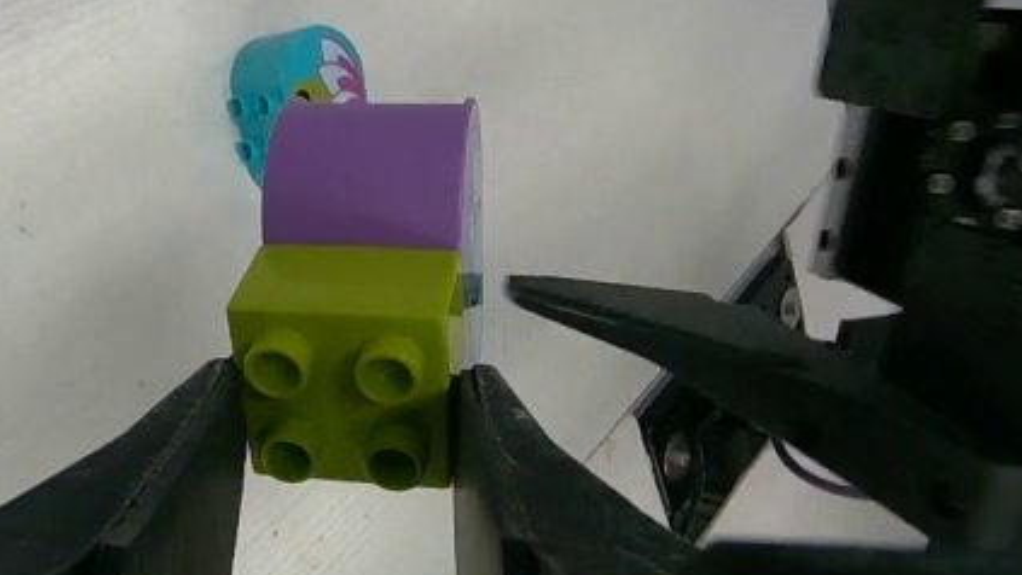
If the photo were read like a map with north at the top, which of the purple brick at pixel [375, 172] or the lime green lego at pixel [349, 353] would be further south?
the lime green lego

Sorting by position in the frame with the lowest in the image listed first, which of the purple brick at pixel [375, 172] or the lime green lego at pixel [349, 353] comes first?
the lime green lego

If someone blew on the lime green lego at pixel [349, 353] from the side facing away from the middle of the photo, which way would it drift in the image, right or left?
right

